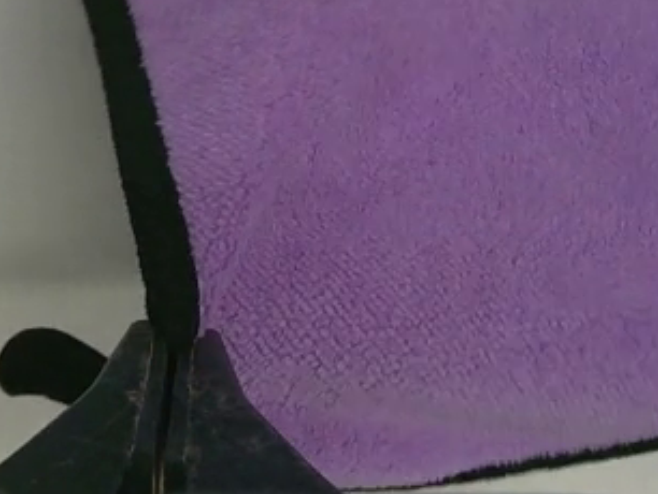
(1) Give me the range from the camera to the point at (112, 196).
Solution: ~305 mm
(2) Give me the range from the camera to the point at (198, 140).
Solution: ~193 mm
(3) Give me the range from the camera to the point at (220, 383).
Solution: ~110 mm
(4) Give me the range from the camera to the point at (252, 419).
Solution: ~97 mm
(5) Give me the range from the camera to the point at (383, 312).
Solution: ~200 mm
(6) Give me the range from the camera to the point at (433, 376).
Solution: ~200 mm
